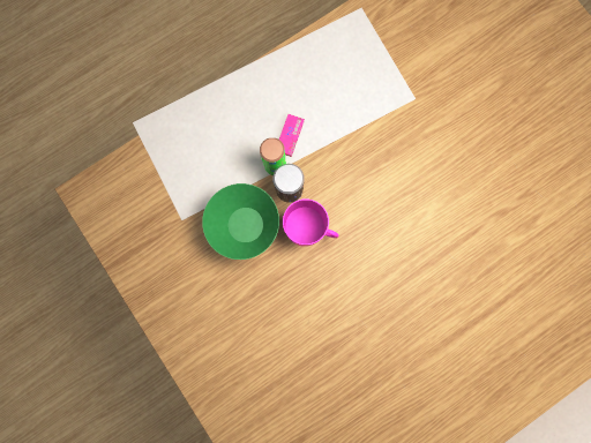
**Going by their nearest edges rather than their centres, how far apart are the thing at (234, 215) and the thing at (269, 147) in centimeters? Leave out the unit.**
5.1

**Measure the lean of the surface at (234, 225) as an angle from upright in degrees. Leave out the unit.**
88

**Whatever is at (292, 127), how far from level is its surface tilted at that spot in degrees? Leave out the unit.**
1

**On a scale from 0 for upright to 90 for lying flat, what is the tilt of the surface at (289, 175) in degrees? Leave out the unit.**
90

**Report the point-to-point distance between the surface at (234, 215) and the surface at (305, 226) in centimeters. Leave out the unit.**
17.0

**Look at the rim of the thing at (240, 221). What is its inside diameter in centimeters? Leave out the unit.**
16.5

